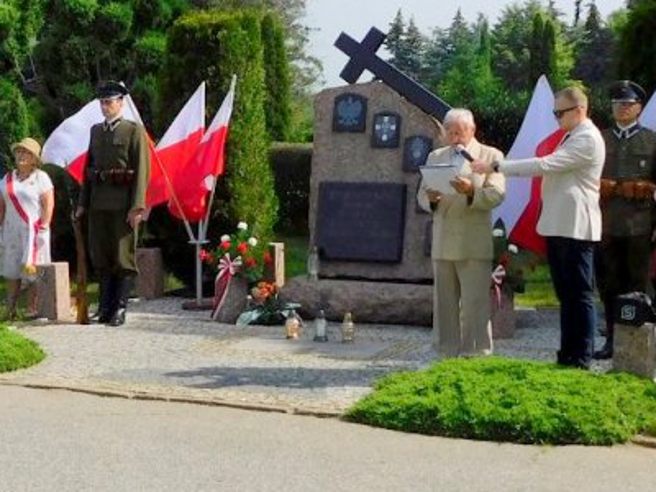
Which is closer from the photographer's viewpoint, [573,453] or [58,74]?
[573,453]

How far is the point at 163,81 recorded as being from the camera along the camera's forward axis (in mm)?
14996

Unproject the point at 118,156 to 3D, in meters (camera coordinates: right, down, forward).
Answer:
(-1.78, -0.76, 11.94)

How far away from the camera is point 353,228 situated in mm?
13133

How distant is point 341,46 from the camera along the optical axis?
13.2 meters

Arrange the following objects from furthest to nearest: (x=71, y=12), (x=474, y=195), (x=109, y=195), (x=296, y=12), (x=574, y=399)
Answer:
(x=296, y=12), (x=71, y=12), (x=109, y=195), (x=474, y=195), (x=574, y=399)

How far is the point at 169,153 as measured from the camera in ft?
44.0

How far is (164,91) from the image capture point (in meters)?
15.0

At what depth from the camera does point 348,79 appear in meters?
13.1

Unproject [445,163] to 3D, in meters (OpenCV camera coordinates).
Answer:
(0.77, -0.55, 9.42)

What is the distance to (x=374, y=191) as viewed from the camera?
13.1 metres

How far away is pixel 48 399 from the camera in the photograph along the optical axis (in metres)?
8.44

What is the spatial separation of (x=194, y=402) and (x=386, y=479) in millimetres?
2208

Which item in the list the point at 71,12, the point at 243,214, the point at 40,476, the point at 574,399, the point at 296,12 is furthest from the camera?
the point at 296,12

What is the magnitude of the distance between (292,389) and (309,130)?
29.6 meters

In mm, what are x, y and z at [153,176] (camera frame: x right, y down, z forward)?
(-1651, -658, 13286)

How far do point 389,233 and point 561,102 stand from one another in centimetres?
387

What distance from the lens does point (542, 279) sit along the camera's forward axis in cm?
1719

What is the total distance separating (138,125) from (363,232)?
237 centimetres

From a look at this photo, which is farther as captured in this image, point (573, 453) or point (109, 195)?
point (109, 195)

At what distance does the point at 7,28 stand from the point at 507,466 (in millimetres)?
17338

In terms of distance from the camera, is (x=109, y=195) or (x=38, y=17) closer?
(x=109, y=195)

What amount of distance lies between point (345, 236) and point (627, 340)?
4.40 m
